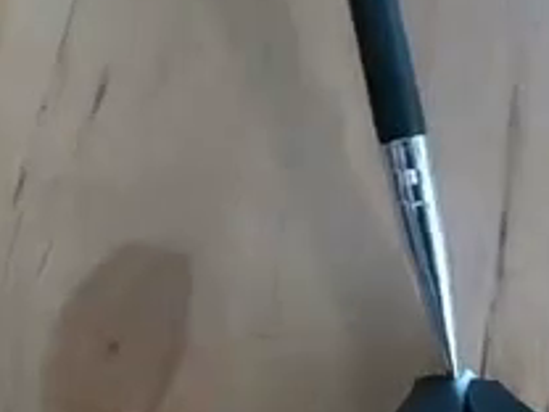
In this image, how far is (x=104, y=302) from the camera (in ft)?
0.38

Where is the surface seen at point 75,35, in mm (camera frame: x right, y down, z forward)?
(-26, -23, 122)

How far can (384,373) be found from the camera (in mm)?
109

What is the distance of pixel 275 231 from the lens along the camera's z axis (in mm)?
115

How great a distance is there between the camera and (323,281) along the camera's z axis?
11.3 centimetres

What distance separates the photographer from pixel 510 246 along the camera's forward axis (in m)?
0.11

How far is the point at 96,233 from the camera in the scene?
11.6cm

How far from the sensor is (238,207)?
0.380 feet

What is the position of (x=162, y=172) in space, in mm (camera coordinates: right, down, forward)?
(-14, -4, 118)

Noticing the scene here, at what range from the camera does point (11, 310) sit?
0.12 metres

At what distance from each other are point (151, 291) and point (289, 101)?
3.1 centimetres

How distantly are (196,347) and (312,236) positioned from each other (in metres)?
0.02

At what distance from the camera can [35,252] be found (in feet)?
0.38

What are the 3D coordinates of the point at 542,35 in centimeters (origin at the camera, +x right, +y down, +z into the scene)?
(3.8, -2.4, 11.8)

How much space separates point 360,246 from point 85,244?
36mm

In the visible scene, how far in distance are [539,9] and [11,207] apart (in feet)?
0.25
